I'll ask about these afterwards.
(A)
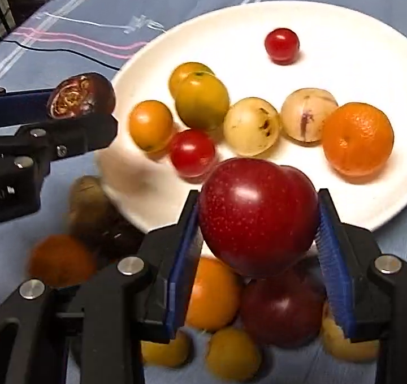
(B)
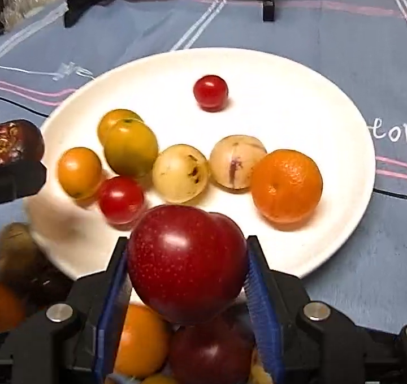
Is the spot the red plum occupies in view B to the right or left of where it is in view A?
Left
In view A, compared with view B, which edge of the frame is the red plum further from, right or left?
Left
